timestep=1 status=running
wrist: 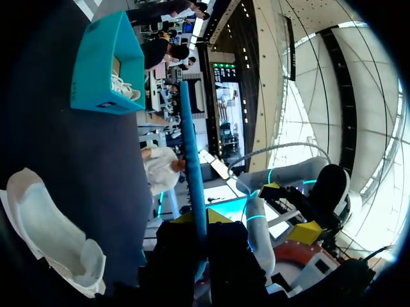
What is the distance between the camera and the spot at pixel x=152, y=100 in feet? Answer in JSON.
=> {"value_ft": 6}
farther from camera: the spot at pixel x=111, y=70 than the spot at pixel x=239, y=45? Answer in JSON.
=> {"value": false}
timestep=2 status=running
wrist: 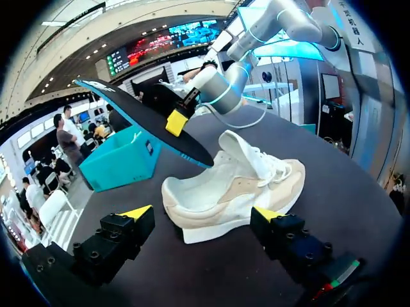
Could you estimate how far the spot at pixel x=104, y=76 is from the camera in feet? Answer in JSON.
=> {"value_ft": 16}
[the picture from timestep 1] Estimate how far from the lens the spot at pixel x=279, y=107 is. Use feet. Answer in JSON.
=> {"value_ft": 17}
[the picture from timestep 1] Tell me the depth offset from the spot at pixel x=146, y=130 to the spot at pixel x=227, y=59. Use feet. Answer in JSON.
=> {"value_ft": 9}
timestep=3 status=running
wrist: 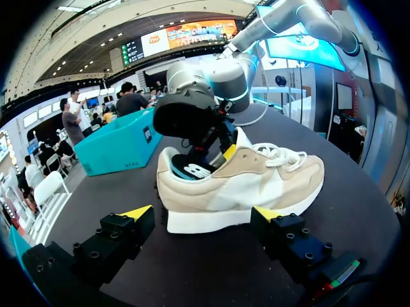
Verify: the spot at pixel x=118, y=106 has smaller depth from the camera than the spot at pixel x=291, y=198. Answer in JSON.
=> {"value": false}
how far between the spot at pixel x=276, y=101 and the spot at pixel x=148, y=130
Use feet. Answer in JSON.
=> {"value_ft": 14}
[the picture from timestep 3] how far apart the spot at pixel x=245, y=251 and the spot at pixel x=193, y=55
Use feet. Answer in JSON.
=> {"value_ft": 25}
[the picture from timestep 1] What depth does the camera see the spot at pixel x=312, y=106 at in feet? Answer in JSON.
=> {"value_ft": 12}
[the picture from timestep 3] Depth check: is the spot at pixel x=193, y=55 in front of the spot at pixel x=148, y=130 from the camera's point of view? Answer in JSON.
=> {"value": false}
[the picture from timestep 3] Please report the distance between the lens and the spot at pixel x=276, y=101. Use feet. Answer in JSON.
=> {"value_ft": 12}
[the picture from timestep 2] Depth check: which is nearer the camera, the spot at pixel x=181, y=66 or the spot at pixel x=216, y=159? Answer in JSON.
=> {"value": "spot at pixel x=216, y=159"}
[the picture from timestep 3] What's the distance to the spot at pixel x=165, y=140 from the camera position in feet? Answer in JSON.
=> {"value_ft": 2}
